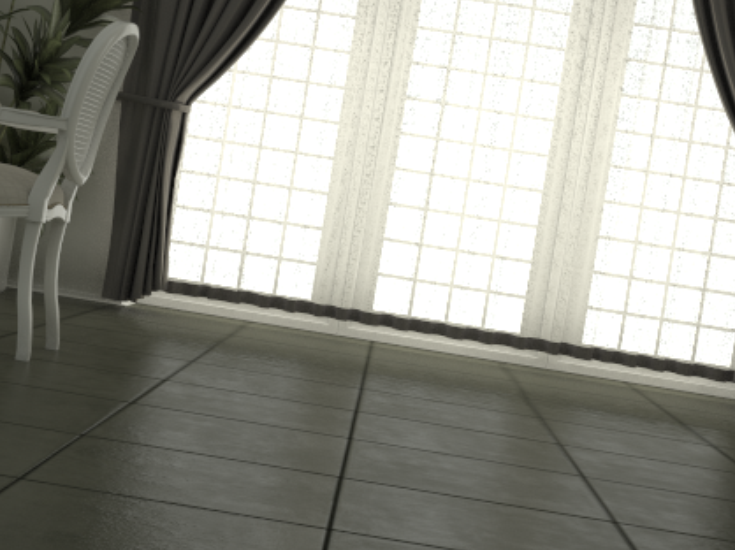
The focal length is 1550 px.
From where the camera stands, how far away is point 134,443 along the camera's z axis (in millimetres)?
3478

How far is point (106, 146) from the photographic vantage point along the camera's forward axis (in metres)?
7.11

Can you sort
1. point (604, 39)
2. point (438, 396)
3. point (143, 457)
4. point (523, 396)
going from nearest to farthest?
point (143, 457), point (438, 396), point (523, 396), point (604, 39)

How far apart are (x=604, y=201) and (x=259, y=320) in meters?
1.71

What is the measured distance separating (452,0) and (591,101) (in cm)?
77

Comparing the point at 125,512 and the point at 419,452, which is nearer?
the point at 125,512

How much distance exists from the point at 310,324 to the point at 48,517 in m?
4.76

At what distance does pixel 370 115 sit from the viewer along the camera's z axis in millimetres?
7044

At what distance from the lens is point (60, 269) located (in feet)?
23.4

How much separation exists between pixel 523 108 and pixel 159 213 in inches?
66.8

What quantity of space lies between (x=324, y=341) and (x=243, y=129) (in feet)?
3.42

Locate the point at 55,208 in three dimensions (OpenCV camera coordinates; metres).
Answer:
(-0.96, -0.21, 4.74)

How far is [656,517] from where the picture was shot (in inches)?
143

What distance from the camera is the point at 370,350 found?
6844 millimetres

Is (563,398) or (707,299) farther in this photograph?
(707,299)

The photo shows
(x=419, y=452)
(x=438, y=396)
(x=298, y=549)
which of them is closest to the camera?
(x=298, y=549)

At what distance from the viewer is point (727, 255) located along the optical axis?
7044 mm

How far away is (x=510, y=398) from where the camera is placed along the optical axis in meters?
5.78

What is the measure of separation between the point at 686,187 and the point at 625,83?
21.5 inches

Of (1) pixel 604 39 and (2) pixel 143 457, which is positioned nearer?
(2) pixel 143 457

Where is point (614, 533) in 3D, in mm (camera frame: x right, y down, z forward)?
(525, 549, 3330)

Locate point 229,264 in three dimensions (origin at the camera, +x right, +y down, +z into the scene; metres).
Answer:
(-0.63, -0.05, 7.07)

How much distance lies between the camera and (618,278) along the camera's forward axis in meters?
7.02
